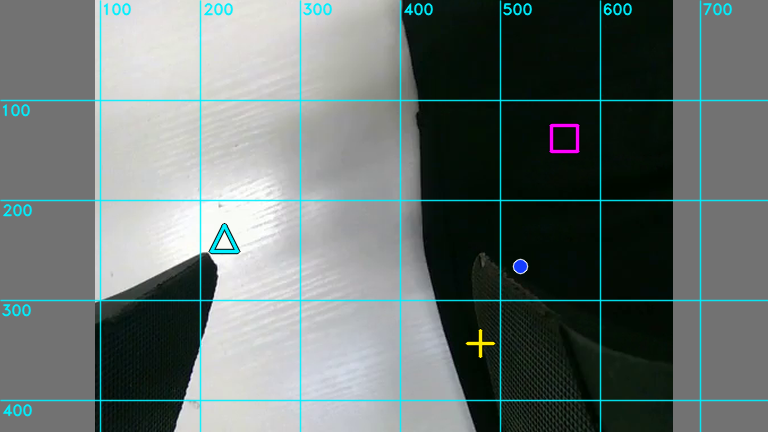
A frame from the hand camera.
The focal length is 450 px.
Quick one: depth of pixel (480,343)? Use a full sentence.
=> The camera is separated from pixel (480,343) by 0.264 m.
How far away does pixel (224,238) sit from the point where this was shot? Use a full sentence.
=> Along the camera's viewing axis, pixel (224,238) is 0.249 m out.
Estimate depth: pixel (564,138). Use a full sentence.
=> The camera is separated from pixel (564,138) by 0.244 m.
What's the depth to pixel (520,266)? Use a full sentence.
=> Along the camera's viewing axis, pixel (520,266) is 0.256 m out.
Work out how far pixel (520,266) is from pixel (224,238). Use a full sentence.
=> The direct distance between pixel (520,266) and pixel (224,238) works out to 0.168 m.
